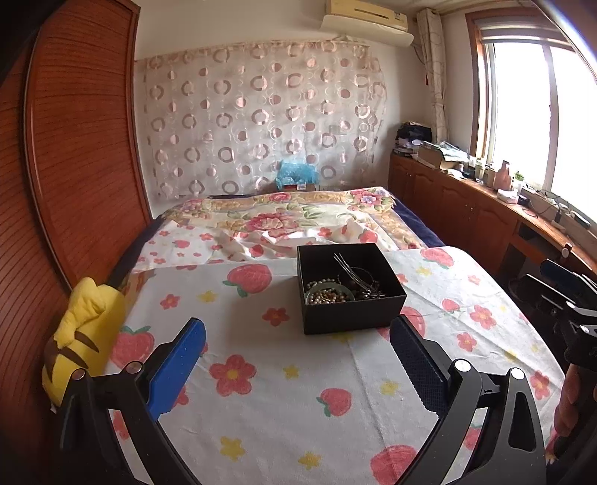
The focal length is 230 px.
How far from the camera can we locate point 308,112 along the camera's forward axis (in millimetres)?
1747

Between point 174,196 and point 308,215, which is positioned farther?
point 174,196

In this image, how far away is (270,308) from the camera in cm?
31.5

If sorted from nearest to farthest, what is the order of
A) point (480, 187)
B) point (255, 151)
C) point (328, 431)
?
point (328, 431), point (480, 187), point (255, 151)

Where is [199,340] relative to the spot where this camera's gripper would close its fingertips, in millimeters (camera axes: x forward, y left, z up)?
(-30, 48, -8)

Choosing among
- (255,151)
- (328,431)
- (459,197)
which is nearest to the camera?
(328,431)

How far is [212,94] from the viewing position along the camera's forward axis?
1504 mm

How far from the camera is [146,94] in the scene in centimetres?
132.8

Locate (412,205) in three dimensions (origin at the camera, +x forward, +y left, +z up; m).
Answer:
(1.847, -1.025, 0.431)

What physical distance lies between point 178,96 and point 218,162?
29.76 inches

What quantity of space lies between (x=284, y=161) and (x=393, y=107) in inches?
47.90

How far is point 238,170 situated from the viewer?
75.93 inches

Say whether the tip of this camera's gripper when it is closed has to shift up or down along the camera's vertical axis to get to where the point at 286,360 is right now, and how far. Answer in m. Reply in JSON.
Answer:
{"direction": "down", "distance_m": 0.089}

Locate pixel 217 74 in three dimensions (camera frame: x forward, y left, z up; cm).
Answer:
(140.7, 68.0, 151.9)

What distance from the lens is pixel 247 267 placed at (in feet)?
1.302

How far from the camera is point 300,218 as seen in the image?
3.906 feet

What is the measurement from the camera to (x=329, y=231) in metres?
1.043

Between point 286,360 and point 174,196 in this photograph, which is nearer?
point 286,360

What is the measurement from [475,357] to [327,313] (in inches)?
8.66

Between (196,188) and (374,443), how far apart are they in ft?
7.227

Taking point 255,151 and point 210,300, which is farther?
point 255,151

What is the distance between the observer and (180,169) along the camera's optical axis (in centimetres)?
181.2

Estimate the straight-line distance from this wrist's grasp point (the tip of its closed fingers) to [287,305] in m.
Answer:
0.195

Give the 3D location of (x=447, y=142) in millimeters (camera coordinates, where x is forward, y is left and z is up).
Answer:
(1598, -1369, 1025)

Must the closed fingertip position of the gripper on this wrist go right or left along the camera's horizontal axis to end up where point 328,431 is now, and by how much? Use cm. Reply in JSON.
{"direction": "right", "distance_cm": 3.0}

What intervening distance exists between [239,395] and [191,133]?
207.7 cm

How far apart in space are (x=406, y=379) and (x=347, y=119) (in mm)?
2115
